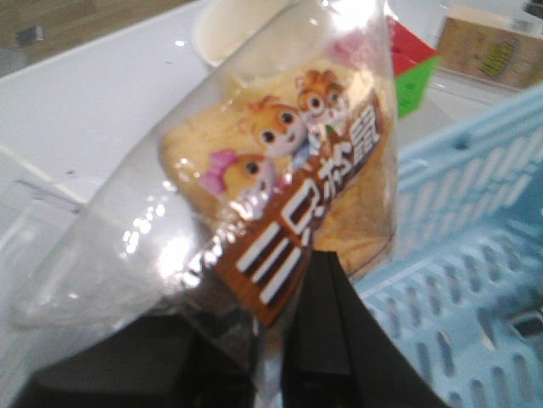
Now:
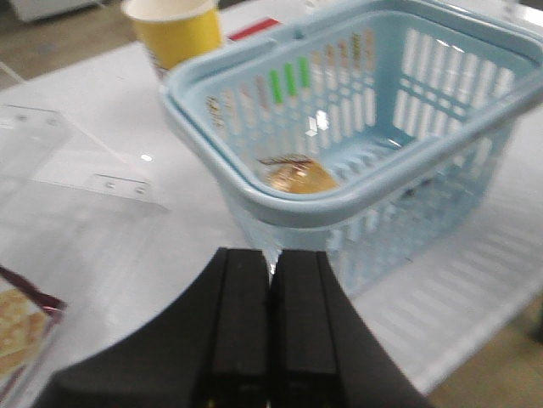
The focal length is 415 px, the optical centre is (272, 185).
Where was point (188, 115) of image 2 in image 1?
hidden
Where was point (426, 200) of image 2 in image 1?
out of view
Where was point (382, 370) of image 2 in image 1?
on the gripper
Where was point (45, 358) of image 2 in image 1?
out of view
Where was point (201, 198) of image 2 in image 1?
hidden
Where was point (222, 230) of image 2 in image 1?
hidden
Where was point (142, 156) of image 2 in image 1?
hidden
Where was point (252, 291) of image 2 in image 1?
on the gripper
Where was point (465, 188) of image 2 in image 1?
out of view
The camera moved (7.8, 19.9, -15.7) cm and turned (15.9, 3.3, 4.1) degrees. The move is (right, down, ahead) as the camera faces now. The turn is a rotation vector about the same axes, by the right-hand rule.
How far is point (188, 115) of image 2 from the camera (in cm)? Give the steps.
Match in image 1: hidden, so can't triangulate
Depth: about 33.5 cm
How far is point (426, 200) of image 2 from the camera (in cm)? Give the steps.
Match in image 1: out of view, so can't triangulate
Depth: about 36.6 cm
